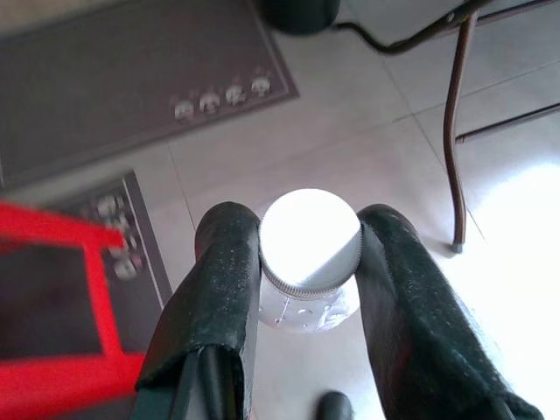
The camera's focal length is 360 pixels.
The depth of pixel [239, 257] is 3 in.
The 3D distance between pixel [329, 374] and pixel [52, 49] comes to 41 in.
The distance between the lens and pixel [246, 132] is 33 in.
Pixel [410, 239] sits 3 in from the camera.
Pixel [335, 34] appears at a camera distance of 36 in.
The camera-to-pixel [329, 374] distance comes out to 26 in.
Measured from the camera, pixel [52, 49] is 36 in away.
